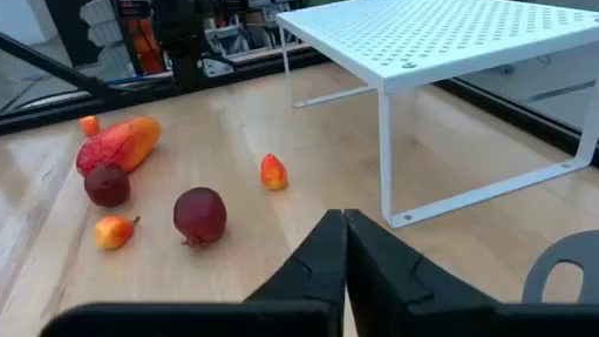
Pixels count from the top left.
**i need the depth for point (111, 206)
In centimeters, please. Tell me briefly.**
39.1 centimetres from the camera.

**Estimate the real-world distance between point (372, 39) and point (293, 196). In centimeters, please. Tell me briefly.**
They're about 16.2 centimetres apart.

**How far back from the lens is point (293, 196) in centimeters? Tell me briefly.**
Looks like 36.8 centimetres.

